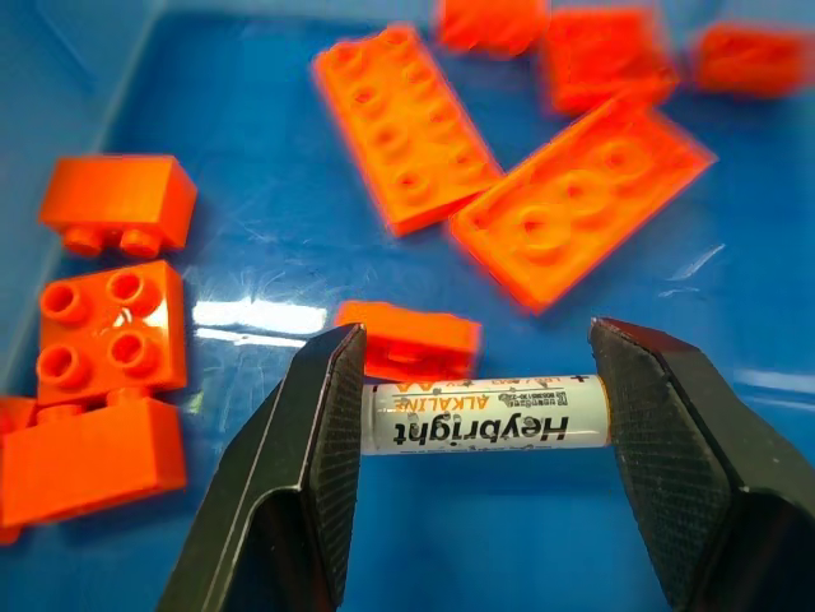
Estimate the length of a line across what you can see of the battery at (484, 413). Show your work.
True size ≈ 1.4 cm
Endpoints: (484, 381), (486, 451)
Size in the image = √((486 - 484)² + (451 - 381)²) = 70 px
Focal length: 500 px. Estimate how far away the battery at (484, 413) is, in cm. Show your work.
Distance = focal length × true size / size in the image = 500 × 1.4 / 70 = 10.0 cm
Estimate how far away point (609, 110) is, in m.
0.15
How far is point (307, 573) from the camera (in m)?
0.07
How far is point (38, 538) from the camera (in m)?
0.11
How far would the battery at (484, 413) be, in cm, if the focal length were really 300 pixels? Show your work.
Distance = focal length × true size / size in the image = 300 × 1.4 / 70 = 6.0 cm
